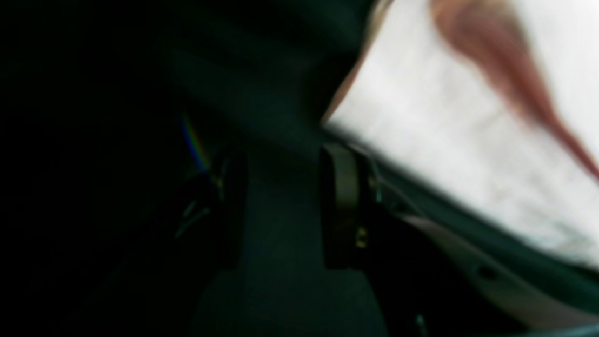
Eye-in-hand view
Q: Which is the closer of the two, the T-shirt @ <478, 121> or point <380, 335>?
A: point <380, 335>
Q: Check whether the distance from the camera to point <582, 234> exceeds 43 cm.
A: no
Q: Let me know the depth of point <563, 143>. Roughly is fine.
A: about 22 cm
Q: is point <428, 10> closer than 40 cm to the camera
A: yes
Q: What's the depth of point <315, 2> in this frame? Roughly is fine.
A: about 19 cm
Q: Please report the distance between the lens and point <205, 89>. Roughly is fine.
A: about 17 cm
